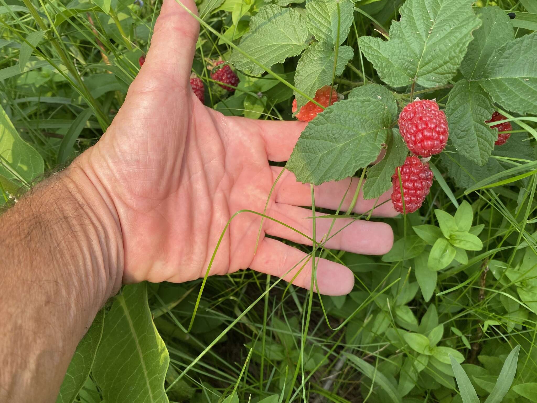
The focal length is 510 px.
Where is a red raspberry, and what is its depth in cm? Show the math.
Position in the image: (411, 184)
Opposite edges: (401, 212), (419, 158)
Size in the image = √((419 - 401)² + (212 - 158)²) = 57 px
Real size ≈ 3.3 cm
Depth = focal length × real size / size in the image = 510 × 3.3 / 57 = 29.5 cm
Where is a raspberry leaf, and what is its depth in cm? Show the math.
Position in the image: (340, 140)
Opposite edges: (294, 173), (385, 108)
Size in the image = √((385 - 294)² + (173 - 108)²) = 112 px
Real size ≈ 6.3 cm
Depth = focal length × real size / size in the image = 510 × 6.3 / 112 = 28.7 cm
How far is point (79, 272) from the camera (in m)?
0.321
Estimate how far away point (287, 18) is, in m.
0.327
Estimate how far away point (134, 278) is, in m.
0.369
